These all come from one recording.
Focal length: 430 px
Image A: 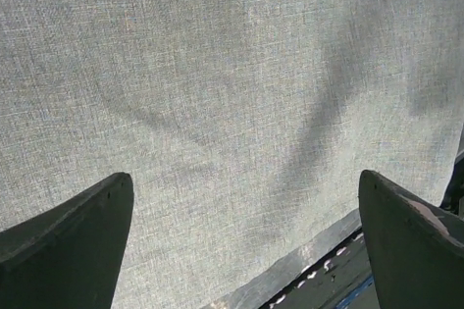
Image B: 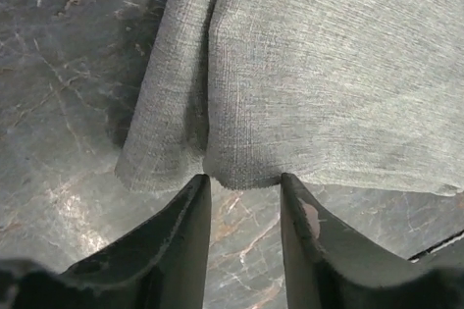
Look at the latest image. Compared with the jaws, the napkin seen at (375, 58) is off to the right.
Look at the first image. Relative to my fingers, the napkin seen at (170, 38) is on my left.
